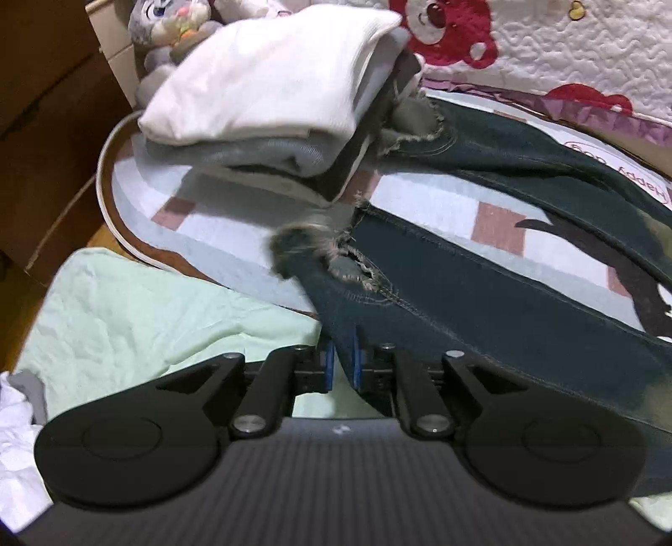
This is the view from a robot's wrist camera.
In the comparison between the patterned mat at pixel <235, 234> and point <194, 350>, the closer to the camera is point <194, 350>.
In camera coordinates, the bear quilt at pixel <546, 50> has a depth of 0.38 metres.
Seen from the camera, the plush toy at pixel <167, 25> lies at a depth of 0.42 metres.
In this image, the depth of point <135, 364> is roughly 0.31 metres.
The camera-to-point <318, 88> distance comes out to 0.28 metres.
